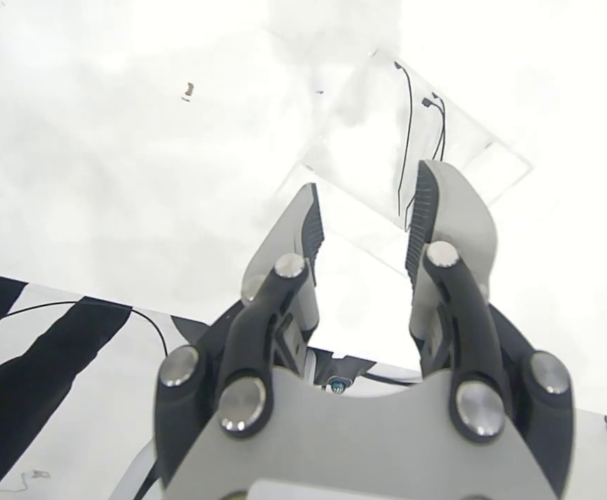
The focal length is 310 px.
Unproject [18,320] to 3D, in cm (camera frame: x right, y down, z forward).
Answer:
(-122.7, 26.8, 175.2)

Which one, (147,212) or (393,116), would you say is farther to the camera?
(147,212)

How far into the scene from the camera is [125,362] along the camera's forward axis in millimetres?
1805

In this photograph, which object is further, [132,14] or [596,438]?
[596,438]

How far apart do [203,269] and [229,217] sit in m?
0.061

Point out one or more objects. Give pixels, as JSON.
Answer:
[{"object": "clear plastic sheet", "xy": [483, 154]}]

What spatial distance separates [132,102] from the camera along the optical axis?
0.194 metres

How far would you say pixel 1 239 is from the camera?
0.987 feet

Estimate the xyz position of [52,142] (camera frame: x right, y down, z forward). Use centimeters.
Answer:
(-15.9, -7.4, 22.7)

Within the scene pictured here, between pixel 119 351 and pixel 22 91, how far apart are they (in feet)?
5.766

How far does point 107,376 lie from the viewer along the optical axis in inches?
75.15

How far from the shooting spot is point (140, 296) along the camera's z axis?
315 millimetres

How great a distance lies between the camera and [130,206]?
25.0 cm

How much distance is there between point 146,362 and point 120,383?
0.269 meters

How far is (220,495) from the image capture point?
61 millimetres

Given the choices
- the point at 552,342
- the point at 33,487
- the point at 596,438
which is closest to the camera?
the point at 552,342

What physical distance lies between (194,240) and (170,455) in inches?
7.87

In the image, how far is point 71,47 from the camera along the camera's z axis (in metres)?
0.181
